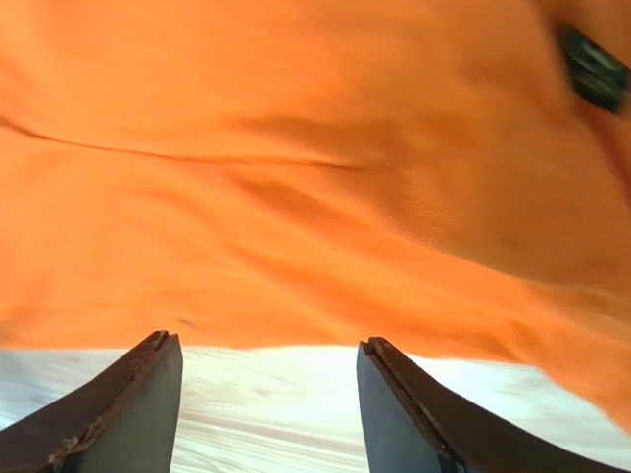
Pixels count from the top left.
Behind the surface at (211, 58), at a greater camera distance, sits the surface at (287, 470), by 16.9 cm.
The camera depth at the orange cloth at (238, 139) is 20.2 cm.
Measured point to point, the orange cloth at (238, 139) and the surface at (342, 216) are 4.1 cm apart.
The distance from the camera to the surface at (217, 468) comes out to 40.8 cm.
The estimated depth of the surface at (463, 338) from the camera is 21.5 cm.
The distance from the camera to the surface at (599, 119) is 14.8 cm.
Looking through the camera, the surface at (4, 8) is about 21.7 cm away.
